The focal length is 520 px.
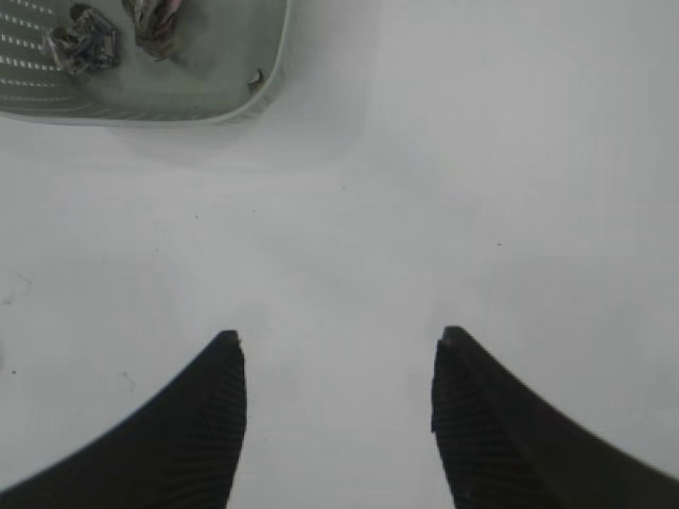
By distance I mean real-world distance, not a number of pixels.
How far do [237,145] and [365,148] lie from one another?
0.076m

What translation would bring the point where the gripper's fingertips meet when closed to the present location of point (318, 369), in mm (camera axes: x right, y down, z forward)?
(-13, 58, 201)

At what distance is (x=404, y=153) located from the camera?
1.018 ft

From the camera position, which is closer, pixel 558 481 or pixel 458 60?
pixel 558 481

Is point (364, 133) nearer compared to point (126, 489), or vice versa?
point (126, 489)

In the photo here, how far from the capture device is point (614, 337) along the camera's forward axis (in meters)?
0.321

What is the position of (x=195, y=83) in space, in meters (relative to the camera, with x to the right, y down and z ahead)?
(-0.085, -0.088, 0.305)

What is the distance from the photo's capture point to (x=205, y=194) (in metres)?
0.312

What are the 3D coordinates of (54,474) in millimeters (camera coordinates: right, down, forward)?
(-36, 30, 66)

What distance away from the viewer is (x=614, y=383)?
324mm

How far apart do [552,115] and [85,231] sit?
286 millimetres

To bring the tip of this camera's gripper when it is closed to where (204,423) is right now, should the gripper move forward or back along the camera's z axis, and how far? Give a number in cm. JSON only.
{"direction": "back", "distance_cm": 3.4}

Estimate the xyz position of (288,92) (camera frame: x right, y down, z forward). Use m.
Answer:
(-0.032, -0.084, 0.307)

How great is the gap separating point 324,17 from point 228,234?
139 mm

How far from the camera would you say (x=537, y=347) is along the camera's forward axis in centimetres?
32.2

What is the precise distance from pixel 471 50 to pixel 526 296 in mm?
150

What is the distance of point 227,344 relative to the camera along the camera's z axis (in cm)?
10.7

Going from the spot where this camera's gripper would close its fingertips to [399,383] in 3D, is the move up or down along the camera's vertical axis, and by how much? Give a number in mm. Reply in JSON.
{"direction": "down", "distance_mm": 67}

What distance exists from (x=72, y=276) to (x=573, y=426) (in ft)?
1.013

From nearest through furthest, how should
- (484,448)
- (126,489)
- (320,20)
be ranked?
(126,489)
(484,448)
(320,20)

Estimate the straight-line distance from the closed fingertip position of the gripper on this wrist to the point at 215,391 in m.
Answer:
0.035

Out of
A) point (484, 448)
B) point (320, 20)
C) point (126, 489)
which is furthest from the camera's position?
point (320, 20)

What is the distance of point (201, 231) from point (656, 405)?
0.300 meters

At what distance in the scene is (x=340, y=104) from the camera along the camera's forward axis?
0.308m

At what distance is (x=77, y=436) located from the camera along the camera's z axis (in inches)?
12.84

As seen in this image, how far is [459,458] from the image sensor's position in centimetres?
10.0

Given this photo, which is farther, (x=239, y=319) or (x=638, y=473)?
(x=239, y=319)
